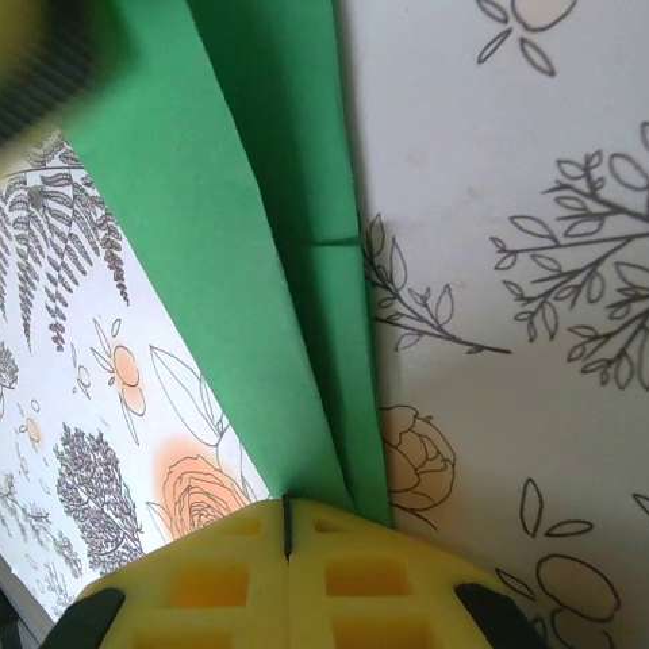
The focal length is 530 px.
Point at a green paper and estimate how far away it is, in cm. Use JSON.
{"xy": [157, 141], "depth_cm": 7.5}
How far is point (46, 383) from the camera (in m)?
0.164
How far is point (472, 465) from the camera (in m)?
0.068
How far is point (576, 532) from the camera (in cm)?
6.1
